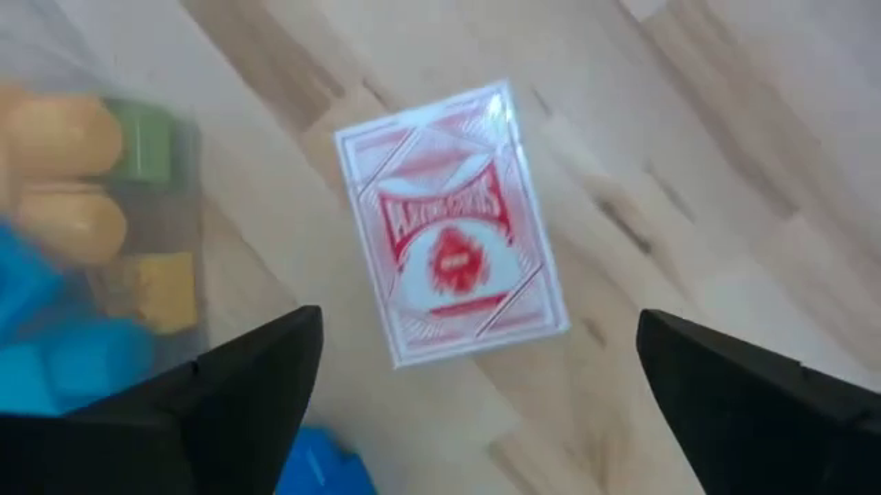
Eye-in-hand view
How much approach distance remains between the fingertips and the red-and-white card pack at x=438, y=184? Round it. Say it as you would aloud.
Three inches.
Is moving up or moving down in the wrist cam view what aims the gripper at the red-and-white card pack at x=438, y=184?
Up.
Relative to the gripper, is the red-and-white card pack at x=438, y=184 on the left? Yes or no?
Yes.
